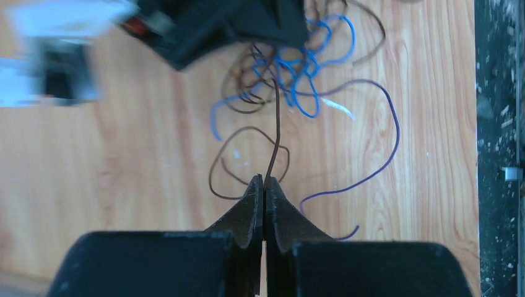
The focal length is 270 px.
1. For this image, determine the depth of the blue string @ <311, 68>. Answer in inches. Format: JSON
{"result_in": 9.5}
